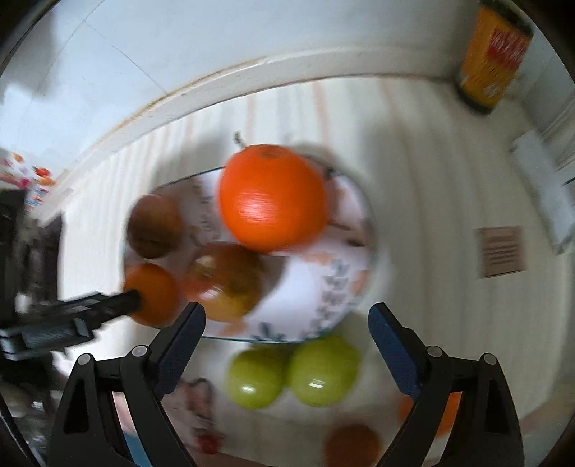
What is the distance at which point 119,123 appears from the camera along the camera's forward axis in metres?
0.244

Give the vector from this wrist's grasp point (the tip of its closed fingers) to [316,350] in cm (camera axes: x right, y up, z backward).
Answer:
(1.8, -3.7, -1.4)

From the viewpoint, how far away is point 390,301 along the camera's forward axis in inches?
6.67

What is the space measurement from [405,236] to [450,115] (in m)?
0.161

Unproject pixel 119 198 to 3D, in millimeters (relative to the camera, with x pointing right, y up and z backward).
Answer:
(-264, 72, -274)

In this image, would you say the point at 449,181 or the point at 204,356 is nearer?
the point at 449,181

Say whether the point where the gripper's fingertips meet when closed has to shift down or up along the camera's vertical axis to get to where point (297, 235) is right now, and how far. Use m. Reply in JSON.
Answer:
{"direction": "up", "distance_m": 0.042}

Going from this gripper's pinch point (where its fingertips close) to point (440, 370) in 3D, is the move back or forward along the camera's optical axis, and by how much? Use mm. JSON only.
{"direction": "back", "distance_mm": 74}

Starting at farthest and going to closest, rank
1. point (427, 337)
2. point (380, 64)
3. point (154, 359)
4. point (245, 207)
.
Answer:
point (380, 64) > point (427, 337) > point (245, 207) > point (154, 359)

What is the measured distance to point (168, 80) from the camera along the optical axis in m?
0.199

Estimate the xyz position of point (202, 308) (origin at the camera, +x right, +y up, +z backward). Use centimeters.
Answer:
(-4.4, -3.2, -10.5)

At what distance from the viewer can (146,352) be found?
65 mm

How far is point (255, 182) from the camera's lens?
0.128m

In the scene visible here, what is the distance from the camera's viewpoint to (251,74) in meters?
0.207

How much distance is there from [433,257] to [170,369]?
0.199 m

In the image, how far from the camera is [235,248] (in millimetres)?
159

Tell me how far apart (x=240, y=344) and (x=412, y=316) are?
156mm

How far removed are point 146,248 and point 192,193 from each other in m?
0.074

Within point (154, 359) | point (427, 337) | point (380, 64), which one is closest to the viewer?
point (154, 359)

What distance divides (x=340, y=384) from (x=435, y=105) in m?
0.287

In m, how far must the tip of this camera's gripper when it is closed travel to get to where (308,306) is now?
0.050

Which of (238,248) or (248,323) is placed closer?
(238,248)

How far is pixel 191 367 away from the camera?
204 millimetres

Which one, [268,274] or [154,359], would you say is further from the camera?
[268,274]

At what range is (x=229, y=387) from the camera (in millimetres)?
148

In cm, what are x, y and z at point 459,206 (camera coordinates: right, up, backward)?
(15.8, 3.5, -16.3)

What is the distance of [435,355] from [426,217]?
5.55 inches
